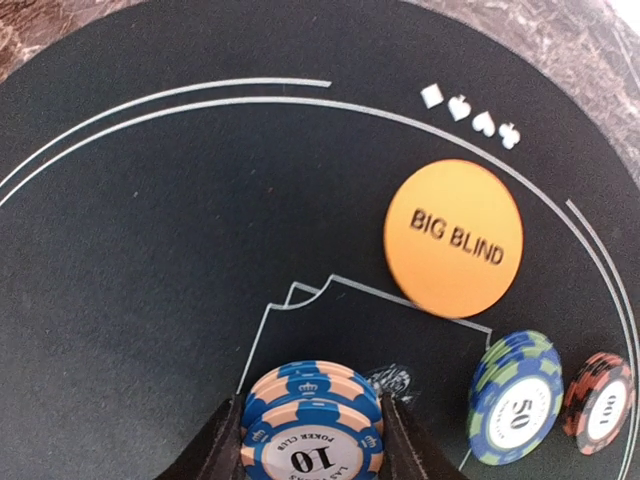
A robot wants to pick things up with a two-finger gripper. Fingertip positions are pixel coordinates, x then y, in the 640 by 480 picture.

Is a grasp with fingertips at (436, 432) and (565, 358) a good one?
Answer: Yes

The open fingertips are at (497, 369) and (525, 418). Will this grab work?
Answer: No

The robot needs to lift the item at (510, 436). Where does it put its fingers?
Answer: [[439, 439], [565, 354]]

